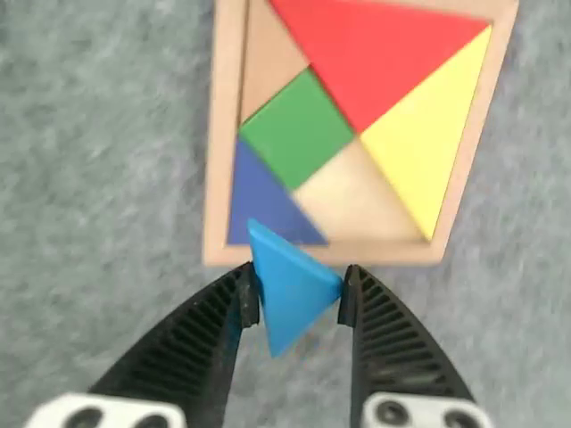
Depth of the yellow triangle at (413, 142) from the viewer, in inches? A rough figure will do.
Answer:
8 in
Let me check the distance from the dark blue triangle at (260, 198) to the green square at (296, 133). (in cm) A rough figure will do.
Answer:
3 cm
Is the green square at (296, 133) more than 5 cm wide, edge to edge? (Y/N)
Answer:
N
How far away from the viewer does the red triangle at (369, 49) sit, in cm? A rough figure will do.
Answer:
17 cm
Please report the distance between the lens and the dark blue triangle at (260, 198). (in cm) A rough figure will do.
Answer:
18 cm
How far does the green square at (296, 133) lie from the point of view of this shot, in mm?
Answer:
174 mm
